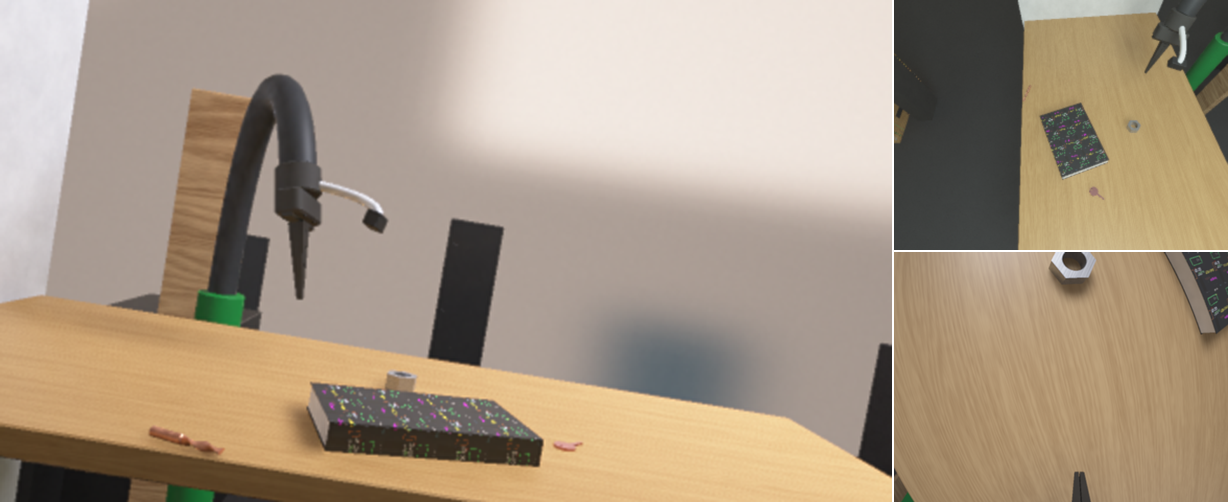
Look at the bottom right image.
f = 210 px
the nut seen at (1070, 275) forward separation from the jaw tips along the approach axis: 110 millimetres
